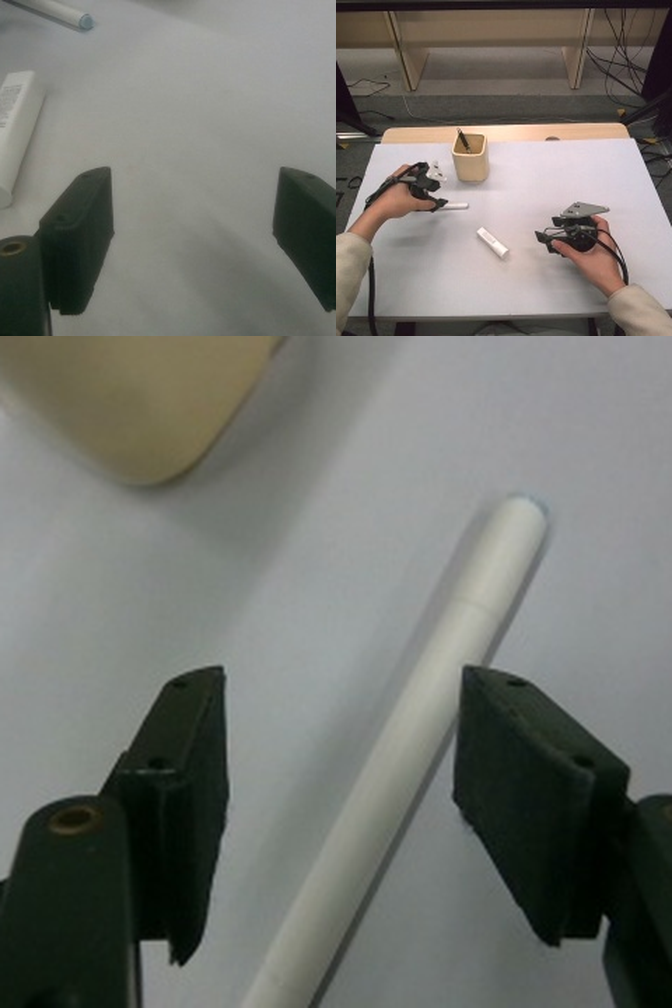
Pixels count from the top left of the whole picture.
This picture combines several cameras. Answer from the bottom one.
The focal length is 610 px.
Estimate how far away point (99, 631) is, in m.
0.171
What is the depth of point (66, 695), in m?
0.169
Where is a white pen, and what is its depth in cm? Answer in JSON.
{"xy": [410, 757], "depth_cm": 14.0}
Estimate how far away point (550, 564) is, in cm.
14.5
